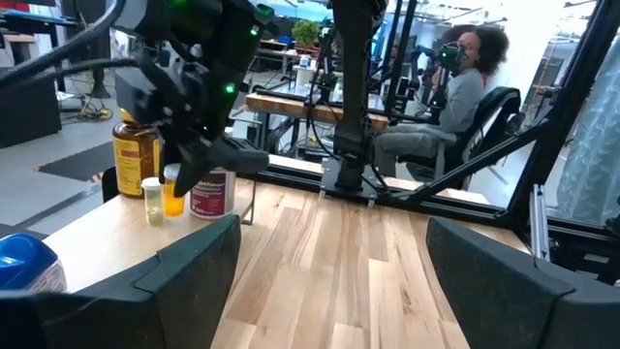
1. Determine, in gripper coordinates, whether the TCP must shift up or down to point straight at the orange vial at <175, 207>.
down
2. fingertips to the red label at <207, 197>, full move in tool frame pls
left 15.7 centimetres, down 12.0 centimetres, forward 30.4 centimetres
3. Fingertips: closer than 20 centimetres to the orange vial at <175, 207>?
no
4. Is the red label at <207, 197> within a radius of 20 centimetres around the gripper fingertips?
no
